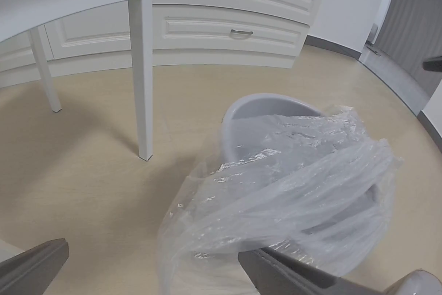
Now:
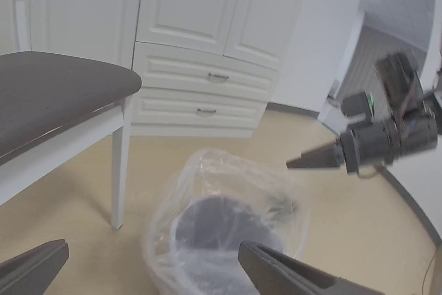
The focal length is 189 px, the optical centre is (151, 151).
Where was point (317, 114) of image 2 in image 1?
[358, 55]
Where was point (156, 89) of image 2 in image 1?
[180, 7]
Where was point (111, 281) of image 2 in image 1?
[140, 221]
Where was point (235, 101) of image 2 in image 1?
[274, 22]
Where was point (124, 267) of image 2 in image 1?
[157, 203]
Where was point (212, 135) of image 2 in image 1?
[249, 64]
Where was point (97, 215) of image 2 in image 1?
[122, 147]
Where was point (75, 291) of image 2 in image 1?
[97, 235]
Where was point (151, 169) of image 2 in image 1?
[183, 96]
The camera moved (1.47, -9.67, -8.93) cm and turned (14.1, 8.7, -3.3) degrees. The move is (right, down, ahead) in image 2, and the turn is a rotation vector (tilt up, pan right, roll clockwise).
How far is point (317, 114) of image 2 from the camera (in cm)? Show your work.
Same point in image 1: (358, 55)
Lens distortion: too large to triangulate
Depth: about 191.5 cm
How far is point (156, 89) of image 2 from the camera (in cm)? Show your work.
Same point in image 1: (180, 7)
Lens distortion: too large to triangulate
Depth: about 81.1 cm
